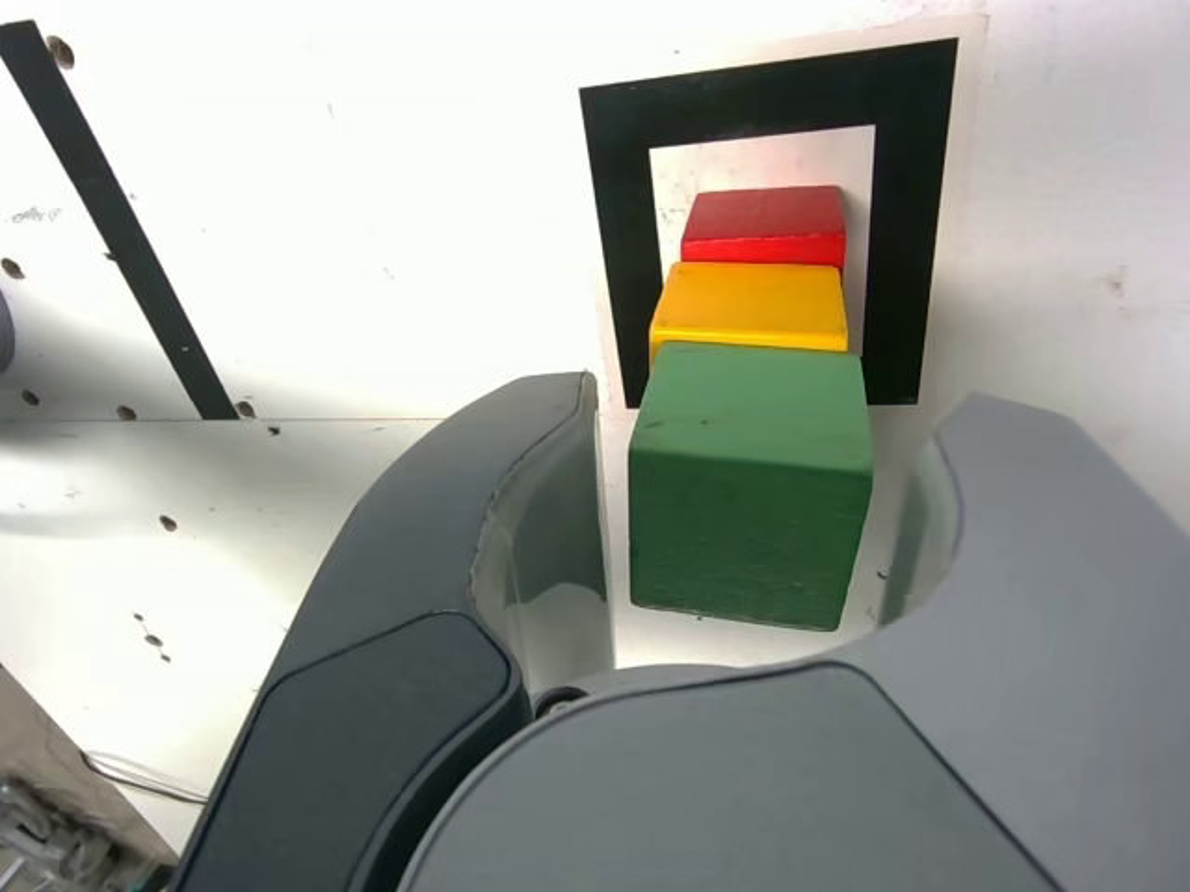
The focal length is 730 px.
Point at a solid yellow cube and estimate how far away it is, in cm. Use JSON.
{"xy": [750, 305], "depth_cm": 15.9}
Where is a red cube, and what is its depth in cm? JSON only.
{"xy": [791, 223], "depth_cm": 18.3}
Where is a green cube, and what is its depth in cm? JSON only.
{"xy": [750, 454], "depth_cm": 11.6}
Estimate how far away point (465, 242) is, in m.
0.238
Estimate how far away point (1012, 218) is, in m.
0.198
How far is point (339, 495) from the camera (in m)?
0.323
